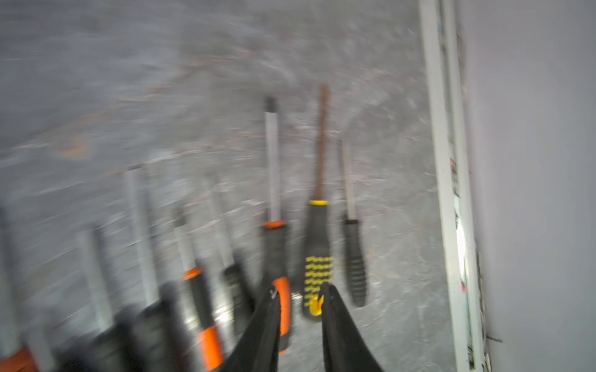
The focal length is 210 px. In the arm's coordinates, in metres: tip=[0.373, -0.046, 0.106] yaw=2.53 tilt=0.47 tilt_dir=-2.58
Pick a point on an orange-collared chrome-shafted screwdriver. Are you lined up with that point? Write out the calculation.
Orange-collared chrome-shafted screwdriver: at (274, 231)
Where the gripper would land: (282, 246)
Offset right in the picture ≈ -0.007 m
Offset up in the picture ≈ 0.011 m
Picture right, in the arm's axes = (cos(yaw), sin(yaw)) = (cos(2.53), sin(2.53)) = (-0.819, 0.574)
Picture up, in the arm's axes = (-sin(yaw), cos(yaw)) = (-0.574, -0.819)
Move = offset right × picture right + offset up × picture up = -0.007 × (-0.819, 0.574) + 0.011 × (-0.574, -0.819) = (-0.001, -0.013) m
Goal = tip + move = (0.373, -0.046) + (-0.001, -0.013) = (0.372, -0.059) m
Length of the move = √((-0.001)² + (-0.013)²) = 0.013 m
Lined up (within 0.02 m)? 0.013 < 0.02, so yes
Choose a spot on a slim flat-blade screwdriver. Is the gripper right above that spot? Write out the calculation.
Slim flat-blade screwdriver: at (352, 253)
Where the gripper would land: (282, 246)
Offset right in the picture ≈ 0.067 m
Offset up in the picture ≈ -0.013 m
Picture right, in the arm's axes = (cos(yaw), sin(yaw)) = (cos(2.53), sin(2.53)) = (-0.819, 0.574)
Picture up, in the arm's axes = (-sin(yaw), cos(yaw)) = (-0.574, -0.819)
Move = offset right × picture right + offset up × picture up = 0.067 × (-0.819, 0.574) + (-0.013) × (-0.574, -0.819) = (-0.047, 0.049) m
Goal = tip + move = (0.373, -0.046) + (-0.047, 0.049) = (0.326, 0.003) m
Length of the move = √((-0.047)² + 0.049²) = 0.068 m
Lined up (within 0.02 m)? 0.068 ≥ 0.02, so no
